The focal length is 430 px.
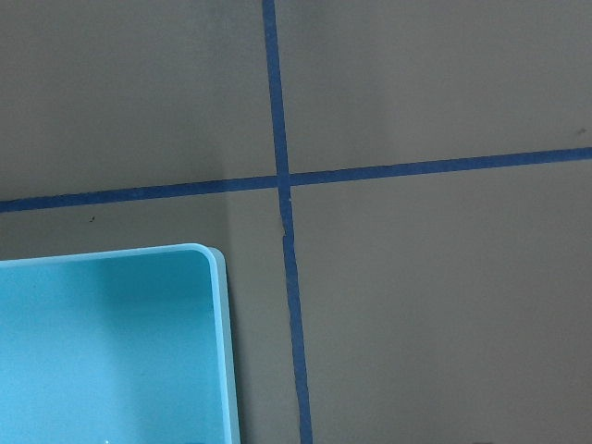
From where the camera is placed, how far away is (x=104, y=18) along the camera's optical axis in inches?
13.84

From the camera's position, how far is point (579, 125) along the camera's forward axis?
36.3cm

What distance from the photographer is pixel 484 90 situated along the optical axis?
0.361 meters

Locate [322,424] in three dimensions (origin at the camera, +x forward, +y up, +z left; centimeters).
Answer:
(36.1, -17.2, -2.1)

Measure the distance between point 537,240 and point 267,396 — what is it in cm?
26.5

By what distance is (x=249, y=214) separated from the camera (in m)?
0.357

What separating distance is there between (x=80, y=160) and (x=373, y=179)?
9.59 inches

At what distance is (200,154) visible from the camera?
0.355 meters

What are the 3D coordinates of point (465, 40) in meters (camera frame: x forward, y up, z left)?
(0.360, 0.152, -0.142)

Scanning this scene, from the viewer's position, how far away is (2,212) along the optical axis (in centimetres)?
35.0

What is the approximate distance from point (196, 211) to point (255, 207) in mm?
49

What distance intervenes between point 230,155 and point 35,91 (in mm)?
168

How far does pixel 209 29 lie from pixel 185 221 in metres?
0.161

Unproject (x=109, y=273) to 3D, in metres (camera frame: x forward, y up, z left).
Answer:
(0.352, -0.043, 0.154)

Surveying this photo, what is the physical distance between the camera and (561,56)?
0.362 m

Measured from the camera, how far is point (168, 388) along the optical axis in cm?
35.4

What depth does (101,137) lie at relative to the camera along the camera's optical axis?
353 millimetres

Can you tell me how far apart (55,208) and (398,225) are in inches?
11.23
